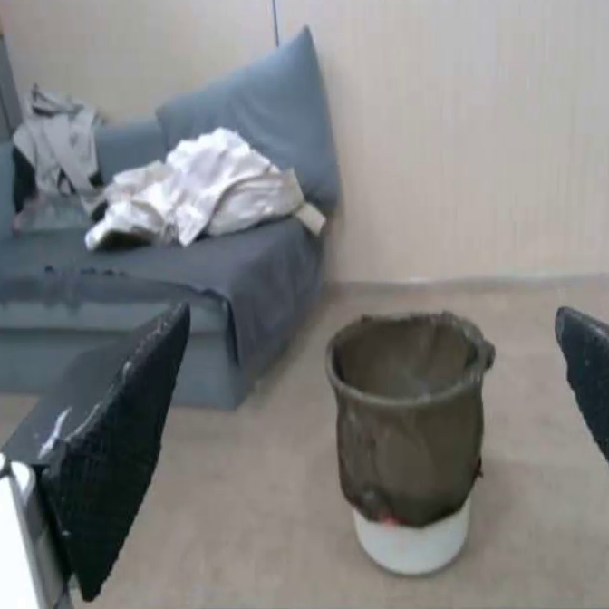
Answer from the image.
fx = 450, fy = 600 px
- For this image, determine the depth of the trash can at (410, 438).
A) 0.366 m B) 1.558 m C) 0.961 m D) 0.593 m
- D
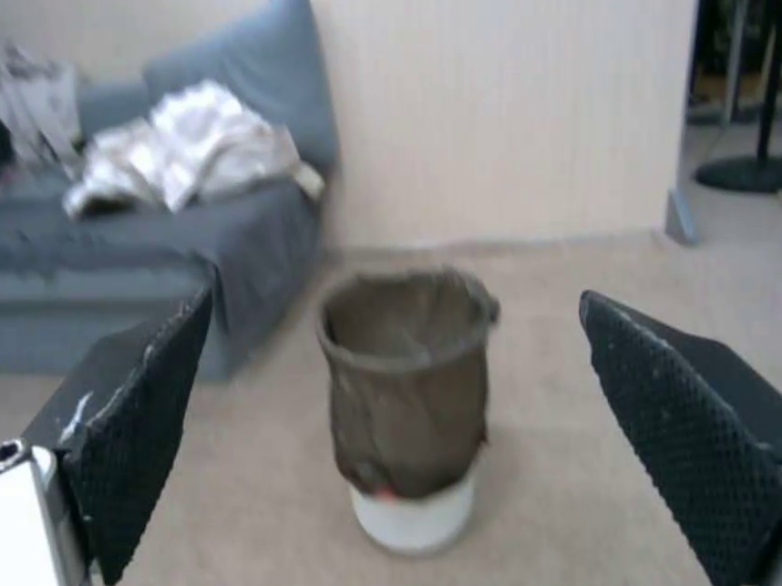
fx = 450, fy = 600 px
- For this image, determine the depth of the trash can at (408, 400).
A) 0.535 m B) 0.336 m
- A
